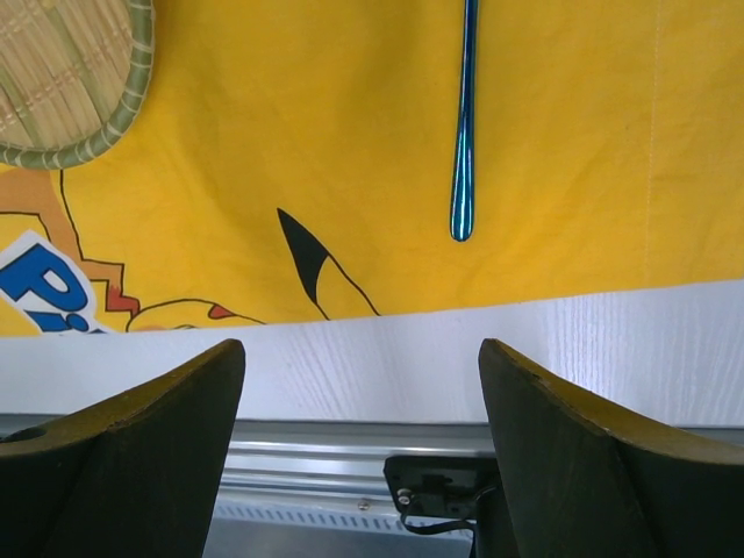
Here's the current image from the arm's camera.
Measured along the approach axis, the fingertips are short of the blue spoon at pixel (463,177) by 9 centimeters.
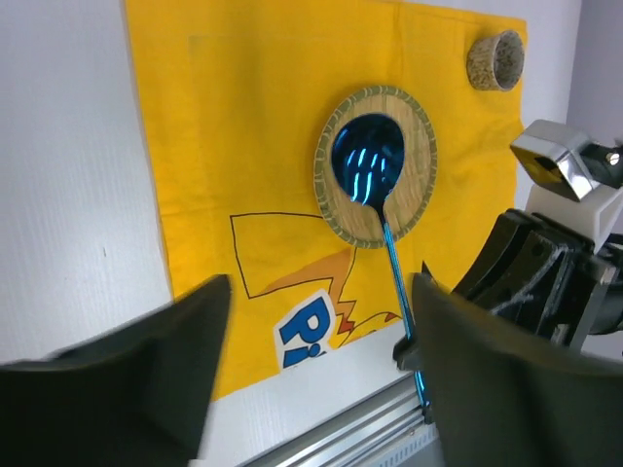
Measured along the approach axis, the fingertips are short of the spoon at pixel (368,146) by 25 centimeters.
